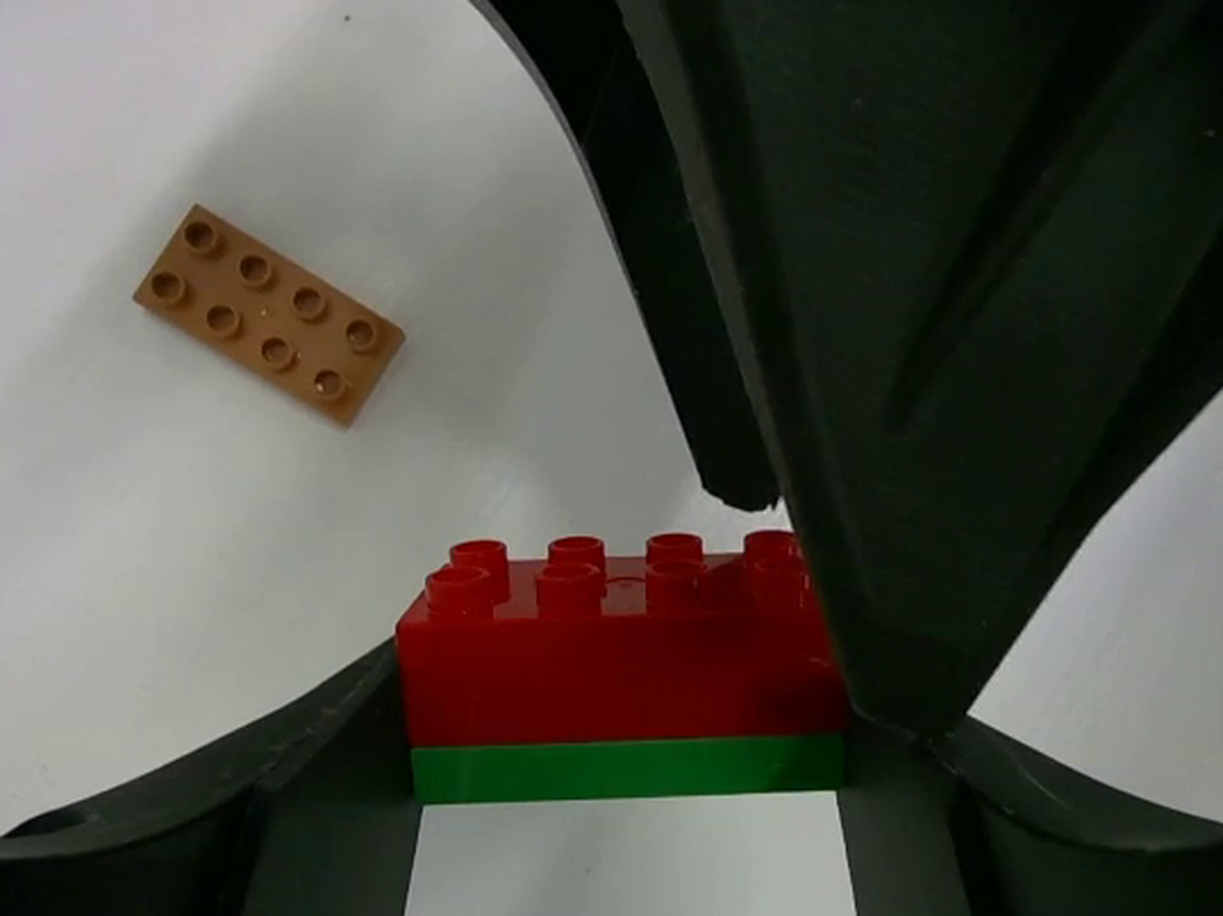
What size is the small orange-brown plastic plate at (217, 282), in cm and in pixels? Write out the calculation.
Real span ≈ 6.4 cm
Edges: (165, 252), (376, 381)
Apparent span = √((376 - 165)² + (381 - 252)²) = 247 px
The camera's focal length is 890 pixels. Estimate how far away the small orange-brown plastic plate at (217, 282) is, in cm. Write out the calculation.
Distance = focal length × real span / apparent span = 890 × 6.4 / 247 = 23.1 cm
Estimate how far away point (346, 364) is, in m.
0.246
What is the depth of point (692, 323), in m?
0.150
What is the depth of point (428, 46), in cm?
25.6
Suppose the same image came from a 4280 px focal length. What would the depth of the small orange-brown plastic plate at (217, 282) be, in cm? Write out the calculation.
Distance = focal length × real span / apparent span = 4280 × 6.4 / 247 = 110.9 cm
